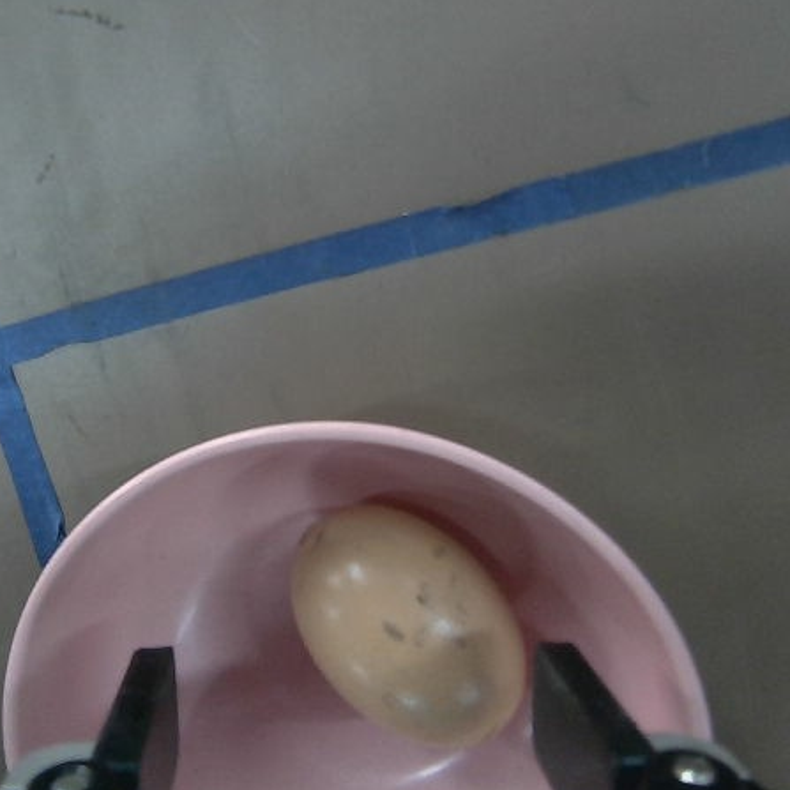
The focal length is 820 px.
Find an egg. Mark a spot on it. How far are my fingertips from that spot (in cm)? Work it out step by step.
Where the fingertips would meet: pixel (350, 683), depth ≈ 16.0 cm
Egg: pixel (407, 624), depth ≈ 16.9 cm
Forward = object depth - fingertip depth = 16.9 - 16.0 = 0.9 cm
Right of the fingertips ≈ 1.2 cm
Down from the fingertips ≈ -0.9 cm
Distance = √(forward² + right² + down²) = √(0.9² + 1.2² + (-0.9)²) = 1.7 cm
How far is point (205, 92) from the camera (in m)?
0.192
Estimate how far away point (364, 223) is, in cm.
19.1
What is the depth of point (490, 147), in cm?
18.4
